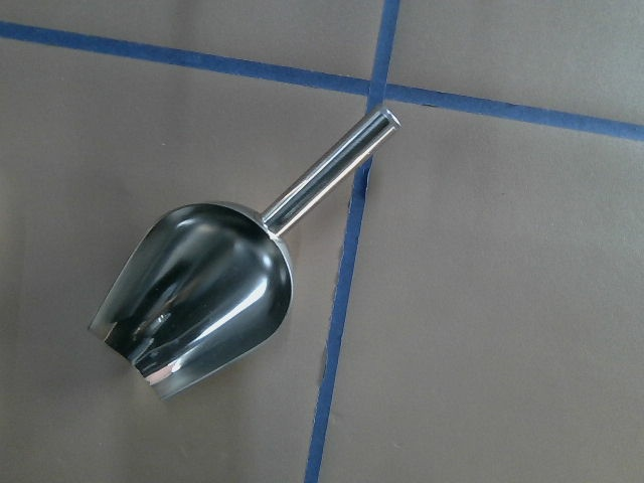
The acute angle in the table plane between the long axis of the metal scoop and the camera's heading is 50 deg.
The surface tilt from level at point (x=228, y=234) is 15 deg.
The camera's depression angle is 82 deg.
